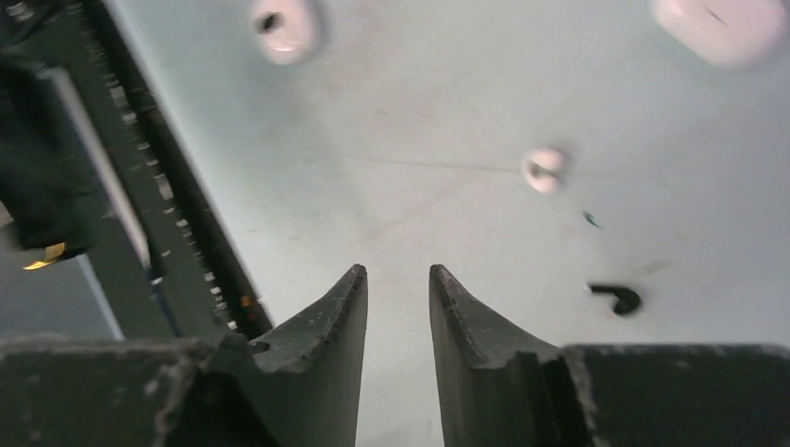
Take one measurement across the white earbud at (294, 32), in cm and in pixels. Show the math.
Real span ≈ 4.9 cm
Opposite edges: (253, 32), (318, 32)
Span in the image = 318 − 253 = 65 px
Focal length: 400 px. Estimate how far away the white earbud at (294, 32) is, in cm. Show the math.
Distance from the camera = focal length × real span / span in the image = 400 × 4.9 / 65 = 30.2 cm
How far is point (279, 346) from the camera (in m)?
0.075
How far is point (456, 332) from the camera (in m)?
0.084
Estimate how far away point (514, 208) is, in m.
0.270
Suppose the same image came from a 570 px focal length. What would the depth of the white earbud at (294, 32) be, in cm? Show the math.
Distance from the camera = focal length × real span / span in the image = 570 × 4.9 / 65 = 43.0 cm
